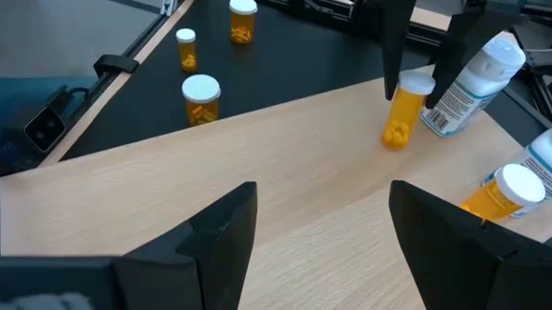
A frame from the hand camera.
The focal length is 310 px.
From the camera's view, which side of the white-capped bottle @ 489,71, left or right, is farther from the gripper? Right.
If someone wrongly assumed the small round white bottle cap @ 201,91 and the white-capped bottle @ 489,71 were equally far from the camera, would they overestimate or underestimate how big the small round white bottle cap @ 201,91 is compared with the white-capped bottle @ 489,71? Underestimate.
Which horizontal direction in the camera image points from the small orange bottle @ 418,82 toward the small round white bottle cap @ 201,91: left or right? Left.
